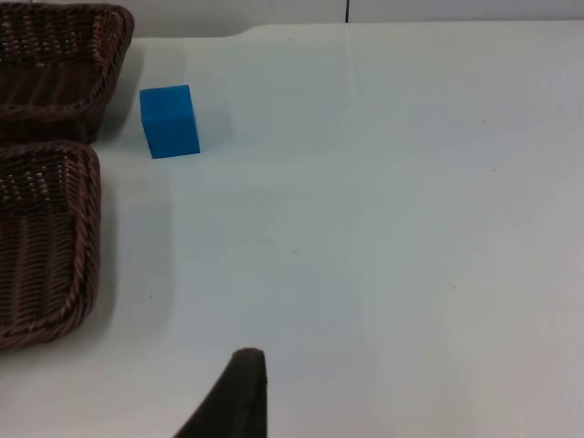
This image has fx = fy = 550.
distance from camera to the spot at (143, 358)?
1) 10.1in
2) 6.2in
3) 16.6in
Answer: 3)
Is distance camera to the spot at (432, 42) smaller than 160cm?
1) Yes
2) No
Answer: 1)
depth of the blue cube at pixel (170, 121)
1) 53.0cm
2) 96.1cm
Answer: 1)
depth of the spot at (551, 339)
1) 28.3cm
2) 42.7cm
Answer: 2)
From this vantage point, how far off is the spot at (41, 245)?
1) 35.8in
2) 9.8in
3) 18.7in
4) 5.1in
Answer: 3)
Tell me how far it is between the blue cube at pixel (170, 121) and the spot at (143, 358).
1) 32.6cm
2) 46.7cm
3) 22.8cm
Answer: 3)
